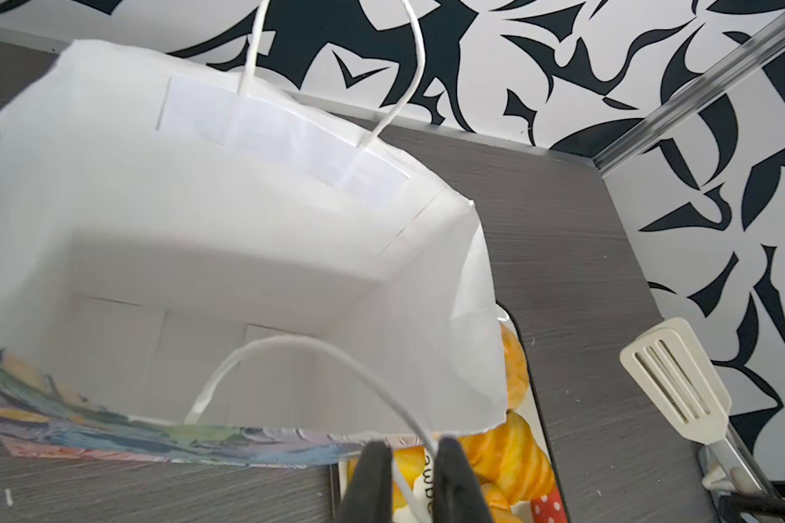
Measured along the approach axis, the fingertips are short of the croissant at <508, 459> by 0.241 m.
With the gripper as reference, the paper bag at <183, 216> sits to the left.
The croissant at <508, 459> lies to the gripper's right.
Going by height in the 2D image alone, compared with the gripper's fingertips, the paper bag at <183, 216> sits higher.
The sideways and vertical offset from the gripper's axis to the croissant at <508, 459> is 0.103 m to the right and 0.326 m down.
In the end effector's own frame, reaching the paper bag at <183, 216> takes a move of 0.141 m to the left, 0.050 m down and 0.202 m forward.
